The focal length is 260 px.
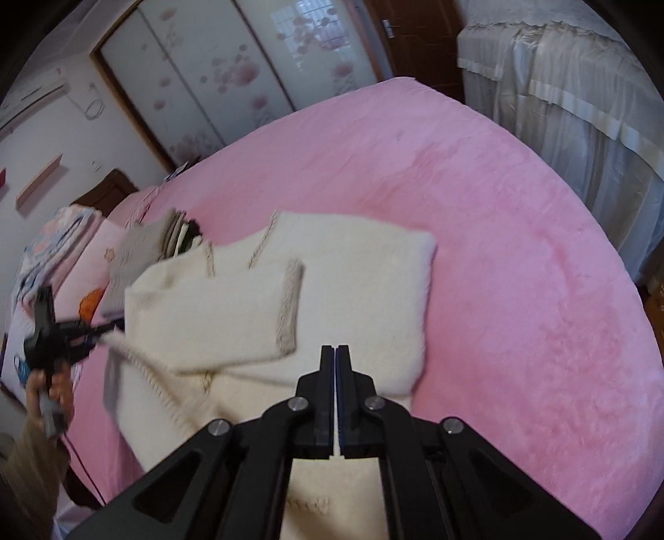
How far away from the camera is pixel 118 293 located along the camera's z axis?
48.0cm

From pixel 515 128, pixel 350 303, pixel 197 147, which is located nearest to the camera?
pixel 350 303

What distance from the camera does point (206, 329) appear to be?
0.347 meters

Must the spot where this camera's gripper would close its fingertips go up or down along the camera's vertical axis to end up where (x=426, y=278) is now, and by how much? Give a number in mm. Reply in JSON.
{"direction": "up", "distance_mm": 45}

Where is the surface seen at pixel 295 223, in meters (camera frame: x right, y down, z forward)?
(-0.058, -0.102, 0.399)

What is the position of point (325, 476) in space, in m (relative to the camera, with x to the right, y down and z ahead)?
(-0.005, 0.169, 0.182)

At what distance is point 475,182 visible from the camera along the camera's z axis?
0.322 metres

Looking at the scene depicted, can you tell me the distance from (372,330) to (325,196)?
301 mm

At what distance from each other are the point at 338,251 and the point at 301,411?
27.0cm

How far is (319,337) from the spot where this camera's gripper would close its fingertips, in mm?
142

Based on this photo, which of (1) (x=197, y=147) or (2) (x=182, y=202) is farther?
(1) (x=197, y=147)

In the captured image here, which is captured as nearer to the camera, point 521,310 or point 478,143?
point 521,310

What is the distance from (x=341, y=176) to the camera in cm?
48.0

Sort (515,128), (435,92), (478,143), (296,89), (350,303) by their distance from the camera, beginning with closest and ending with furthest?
(350,303) → (478,143) → (435,92) → (515,128) → (296,89)

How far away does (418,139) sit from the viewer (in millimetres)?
462

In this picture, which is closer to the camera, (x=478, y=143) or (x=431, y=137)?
(x=478, y=143)

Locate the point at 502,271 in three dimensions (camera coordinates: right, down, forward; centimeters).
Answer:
(18.6, -1.7, 23.2)

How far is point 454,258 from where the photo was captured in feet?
0.874

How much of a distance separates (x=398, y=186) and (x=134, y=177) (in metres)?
2.289

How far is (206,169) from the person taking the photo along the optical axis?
3.634 feet

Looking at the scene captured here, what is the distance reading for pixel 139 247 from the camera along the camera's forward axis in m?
0.552

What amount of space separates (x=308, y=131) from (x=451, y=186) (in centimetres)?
66.8

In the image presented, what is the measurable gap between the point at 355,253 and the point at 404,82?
1086 mm

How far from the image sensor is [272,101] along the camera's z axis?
1582mm

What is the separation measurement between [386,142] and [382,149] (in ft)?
0.127

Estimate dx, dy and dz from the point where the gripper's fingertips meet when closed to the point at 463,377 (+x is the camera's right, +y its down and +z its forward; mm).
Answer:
(115, 44, 65)

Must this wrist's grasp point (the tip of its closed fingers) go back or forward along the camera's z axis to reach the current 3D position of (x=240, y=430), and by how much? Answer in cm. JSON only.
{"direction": "back", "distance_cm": 6.1}
